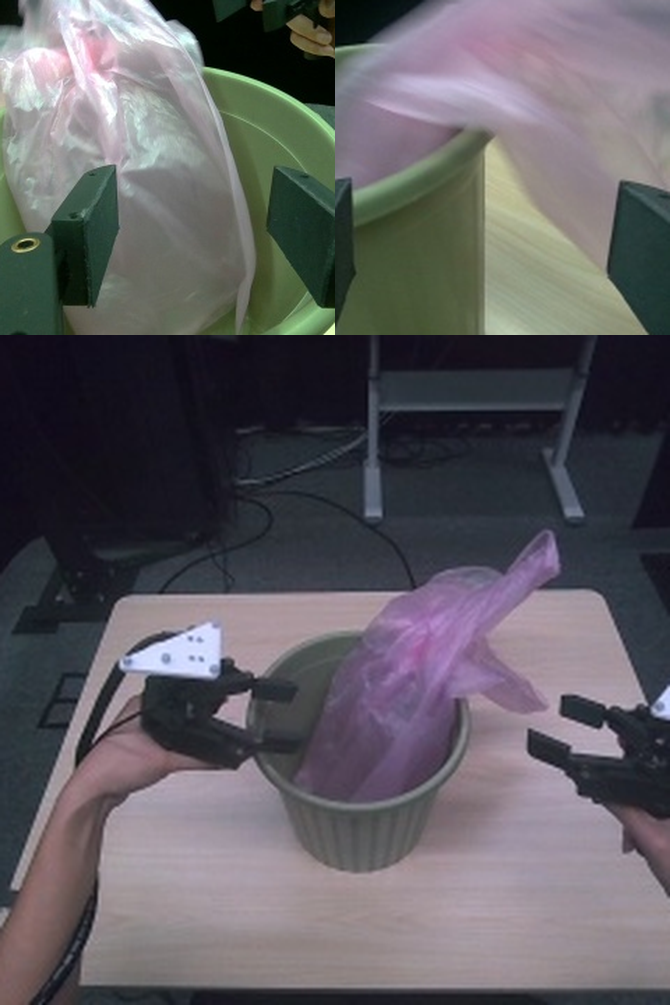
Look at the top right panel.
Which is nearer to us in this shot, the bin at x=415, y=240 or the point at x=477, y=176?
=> the bin at x=415, y=240
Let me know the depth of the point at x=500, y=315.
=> 14.2 inches
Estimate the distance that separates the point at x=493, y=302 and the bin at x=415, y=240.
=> 7.7 inches
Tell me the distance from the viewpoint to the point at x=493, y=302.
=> 14.6 inches
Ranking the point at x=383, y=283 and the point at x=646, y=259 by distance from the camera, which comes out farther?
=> the point at x=383, y=283
